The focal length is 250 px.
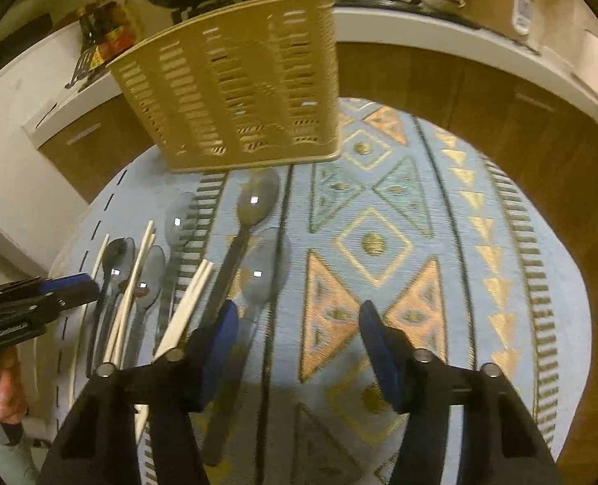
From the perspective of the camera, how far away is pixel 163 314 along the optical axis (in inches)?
6.43

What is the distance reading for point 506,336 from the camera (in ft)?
0.388

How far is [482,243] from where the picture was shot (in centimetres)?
15.4

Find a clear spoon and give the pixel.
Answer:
(264, 274)

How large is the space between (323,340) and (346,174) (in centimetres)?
13.3

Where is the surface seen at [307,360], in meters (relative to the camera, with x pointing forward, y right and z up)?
(0.137, 0.005, -0.070)

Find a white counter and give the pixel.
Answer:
(464,34)

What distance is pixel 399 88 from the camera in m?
0.341

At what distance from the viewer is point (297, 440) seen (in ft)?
0.368

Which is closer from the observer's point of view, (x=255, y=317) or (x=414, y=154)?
(x=255, y=317)

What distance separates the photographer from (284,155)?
0.213 m

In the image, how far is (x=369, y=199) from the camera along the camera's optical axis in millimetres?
187

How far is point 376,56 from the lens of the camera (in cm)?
29.3

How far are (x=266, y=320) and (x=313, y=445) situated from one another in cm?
8.5

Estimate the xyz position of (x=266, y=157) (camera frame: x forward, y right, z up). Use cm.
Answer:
(21.5, -2.9, 7.6)

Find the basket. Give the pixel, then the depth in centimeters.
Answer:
(240, 90), 15.6 centimeters

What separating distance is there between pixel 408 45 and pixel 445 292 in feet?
1.143

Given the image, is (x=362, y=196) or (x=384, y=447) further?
(x=362, y=196)

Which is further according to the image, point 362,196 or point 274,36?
point 362,196
